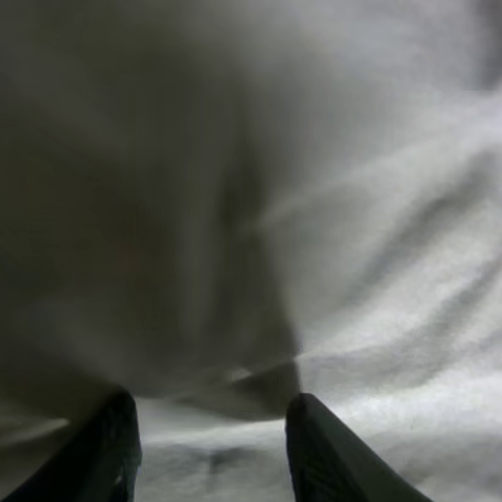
Q: Determine the axial distance between the fingertips and the cloth seen at 224,204. In cm, please.
A: 1.9
Q: Is the arm lined up on the cloth seen at 224,204, give or take 3cm? Return a boolean.
A: False
